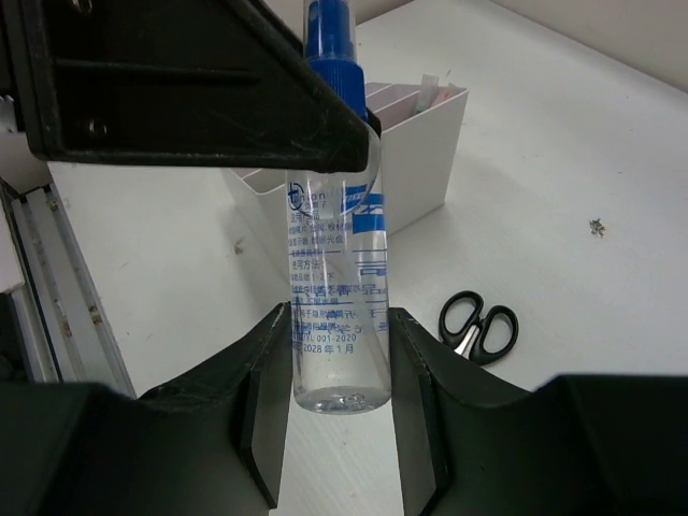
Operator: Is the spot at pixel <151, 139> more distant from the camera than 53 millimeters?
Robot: yes
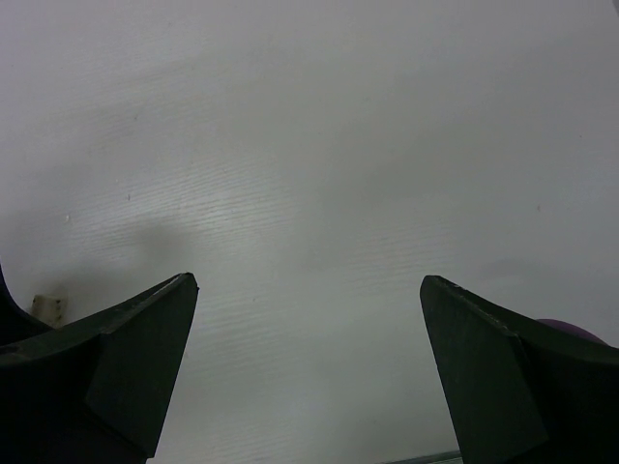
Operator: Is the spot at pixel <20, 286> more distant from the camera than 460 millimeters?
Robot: no
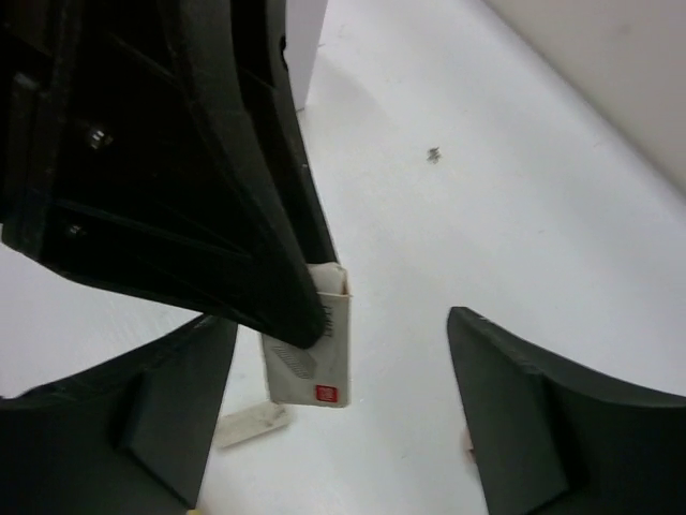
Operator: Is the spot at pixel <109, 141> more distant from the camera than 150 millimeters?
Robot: no
